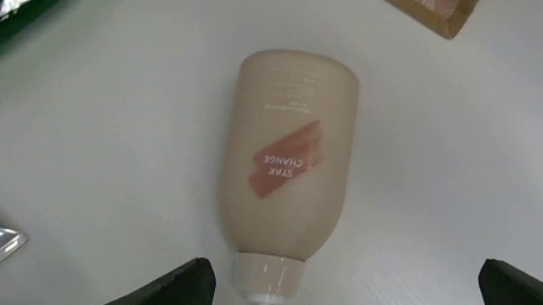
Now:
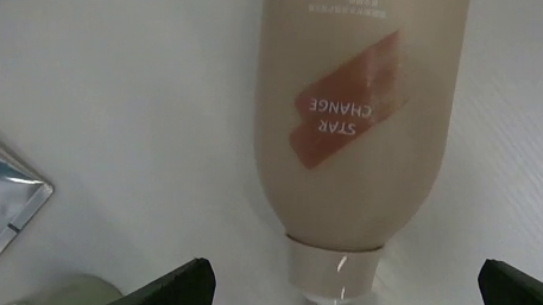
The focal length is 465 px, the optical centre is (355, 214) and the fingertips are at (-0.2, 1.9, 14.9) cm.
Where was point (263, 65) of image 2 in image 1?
[230, 140]
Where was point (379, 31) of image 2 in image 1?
[308, 119]
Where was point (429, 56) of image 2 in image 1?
[335, 137]
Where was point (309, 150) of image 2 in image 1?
[261, 186]
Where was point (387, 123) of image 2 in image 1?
[311, 171]
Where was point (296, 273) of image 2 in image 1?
[244, 279]
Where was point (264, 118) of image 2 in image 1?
[230, 170]
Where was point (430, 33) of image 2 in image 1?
[335, 125]
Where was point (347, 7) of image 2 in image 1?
[289, 107]
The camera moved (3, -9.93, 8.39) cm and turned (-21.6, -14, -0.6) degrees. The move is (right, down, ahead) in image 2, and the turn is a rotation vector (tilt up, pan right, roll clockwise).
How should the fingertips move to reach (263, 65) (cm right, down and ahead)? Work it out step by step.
Same point in image 1: (230, 140)
Lens distortion: small
Corrected for the turn = (230, 140) rotated by (21.6, 14, 0.6) degrees = (340, -56)
Parallax in y = -56 - 65 = -121 px
Pixels from centre = -56 - 214 = -270 px
Depth = (focal length * move down - pixels from centre * move ahead) / parallax = (465 * (-9.93) - (-270) * 8.39) / (-121) = (-4617.45 - (-2265.3)) / (-121) = -2352.15 / (-121) = 19.4 cm
Right of the camera = (x - centre x) * depth / focal length = (263 - 355) * 19.4 / 465 = -3.8 cm
Down from the camera = (y - centre y) * depth / focal length = (65 - 214) * 19.4 / 465 = -6.2 cm
From the fingertips = (right, down, depth) - fingertips = (-3.8, -6.2, 19.4) - (-0.2, 1.9, 14.9) = (-3.6, -8.1, 4.5) cm
If I closed now, would that point be between the fingertips? no
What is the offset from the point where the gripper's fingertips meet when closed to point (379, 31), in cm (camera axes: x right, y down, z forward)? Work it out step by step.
Same point in image 1: (308, 119)
Lens distortion: small
Corrected for the turn = (308, 119) rotated by (21.6, 14, 0.6) degrees = (428, -92)
Parallax in y = -92 - 31 = -123 px
Pixels from centre = -92 - 214 = -306 px
Depth = (focal length * move down - pixels from centre * move ahead) / parallax = (465 * (-9.93) - (-306) * 8.39) / (-123) = (-4617.45 - (-2567.34)) / (-123) = -2050.11 / (-123) = 16.7 cm
Right of the camera = (x - centre x) * depth / focal length = (379 - 355) * 16.7 / 465 = 0.9 cm
Down from the camera = (y - centre y) * depth / focal length = (31 - 214) * 16.7 / 465 = -6.6 cm
From the fingertips = (right, down, depth) - fingertips = (0.9, -6.6, 16.7) - (-0.2, 1.9, 14.9) = (1.1, -8.5, 1.8) cm
If I closed now, would that point be between the fingertips? no
